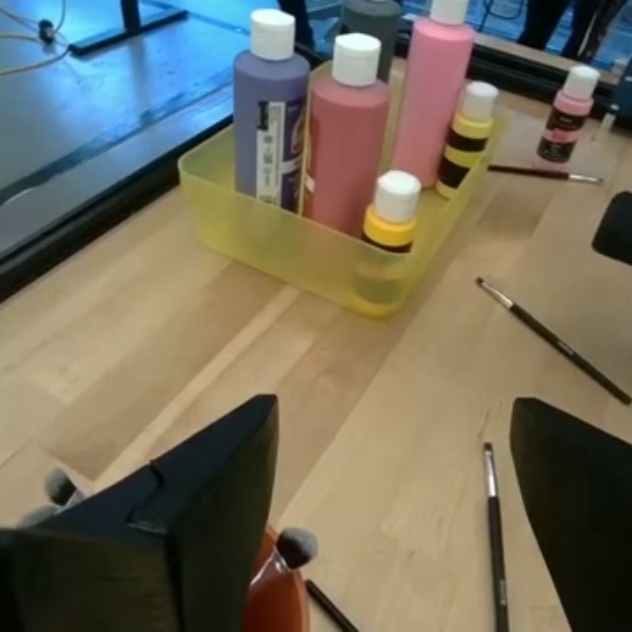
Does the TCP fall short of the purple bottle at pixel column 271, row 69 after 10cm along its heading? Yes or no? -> yes
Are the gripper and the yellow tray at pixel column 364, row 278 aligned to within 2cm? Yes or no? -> no
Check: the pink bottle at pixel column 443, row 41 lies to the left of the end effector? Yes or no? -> no
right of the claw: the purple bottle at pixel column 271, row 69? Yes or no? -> no
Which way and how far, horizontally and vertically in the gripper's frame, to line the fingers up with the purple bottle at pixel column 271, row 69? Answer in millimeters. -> left: 54mm, up: 83mm
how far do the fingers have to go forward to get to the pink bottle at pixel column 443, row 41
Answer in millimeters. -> 389mm
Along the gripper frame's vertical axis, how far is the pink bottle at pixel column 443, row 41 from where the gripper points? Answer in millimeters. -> up: 110mm
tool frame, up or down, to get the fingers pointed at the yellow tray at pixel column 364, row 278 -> down
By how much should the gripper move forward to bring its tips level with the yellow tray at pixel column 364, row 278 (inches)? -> 11in
